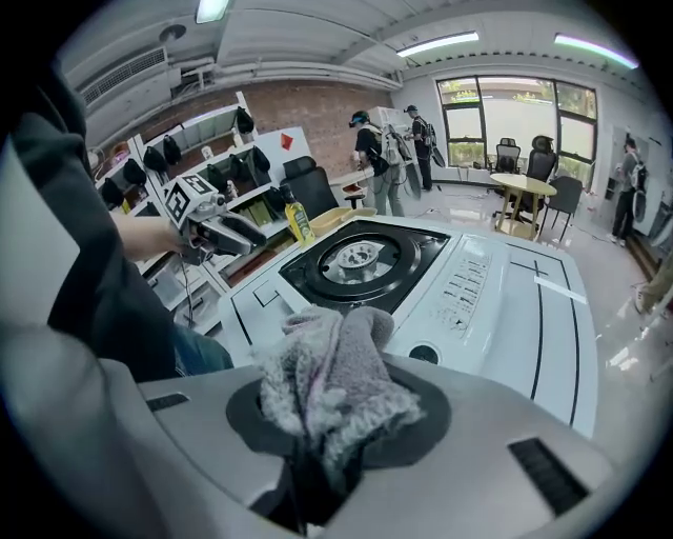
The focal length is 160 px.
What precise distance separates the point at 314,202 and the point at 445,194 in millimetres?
2834

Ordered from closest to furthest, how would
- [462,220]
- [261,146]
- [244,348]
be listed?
[244,348] < [261,146] < [462,220]

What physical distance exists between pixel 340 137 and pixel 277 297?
3.266 m

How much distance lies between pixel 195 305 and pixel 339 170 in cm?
303.7

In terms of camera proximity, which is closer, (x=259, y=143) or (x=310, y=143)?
(x=259, y=143)

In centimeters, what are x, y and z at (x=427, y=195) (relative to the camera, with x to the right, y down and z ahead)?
(182.3, -159.6, 291.5)

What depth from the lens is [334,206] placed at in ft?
5.706

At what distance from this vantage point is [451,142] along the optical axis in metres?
2.812

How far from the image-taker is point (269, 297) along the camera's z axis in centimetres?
38.6

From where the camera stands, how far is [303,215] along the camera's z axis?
477 mm

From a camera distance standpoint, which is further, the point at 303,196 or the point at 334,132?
the point at 334,132

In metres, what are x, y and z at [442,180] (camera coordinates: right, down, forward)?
(2.635, -2.355, 3.390)

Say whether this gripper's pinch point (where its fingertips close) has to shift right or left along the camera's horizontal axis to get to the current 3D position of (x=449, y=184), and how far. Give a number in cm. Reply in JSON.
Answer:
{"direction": "right", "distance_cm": 271.0}

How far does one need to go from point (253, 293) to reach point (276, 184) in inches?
58.93

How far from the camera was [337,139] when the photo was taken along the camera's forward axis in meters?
2.415

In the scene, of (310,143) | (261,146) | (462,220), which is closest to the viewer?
(261,146)

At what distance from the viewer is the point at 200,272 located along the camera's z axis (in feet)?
4.096

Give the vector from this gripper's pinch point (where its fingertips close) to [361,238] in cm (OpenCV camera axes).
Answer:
(4.9, -12.0, 21.1)

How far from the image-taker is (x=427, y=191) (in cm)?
310.6

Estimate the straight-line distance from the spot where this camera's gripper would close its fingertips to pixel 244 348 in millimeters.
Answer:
277

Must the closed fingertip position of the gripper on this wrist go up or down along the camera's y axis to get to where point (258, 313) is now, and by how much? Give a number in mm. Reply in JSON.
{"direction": "down", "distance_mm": 47}

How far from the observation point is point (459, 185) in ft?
9.925

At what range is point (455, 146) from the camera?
2.802 m

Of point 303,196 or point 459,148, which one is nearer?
point 303,196

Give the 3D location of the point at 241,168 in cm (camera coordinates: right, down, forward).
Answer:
(-89.5, -93.0, 116.5)

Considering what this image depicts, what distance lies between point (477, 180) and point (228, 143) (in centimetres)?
483.4

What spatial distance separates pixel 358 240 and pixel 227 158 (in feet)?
5.418
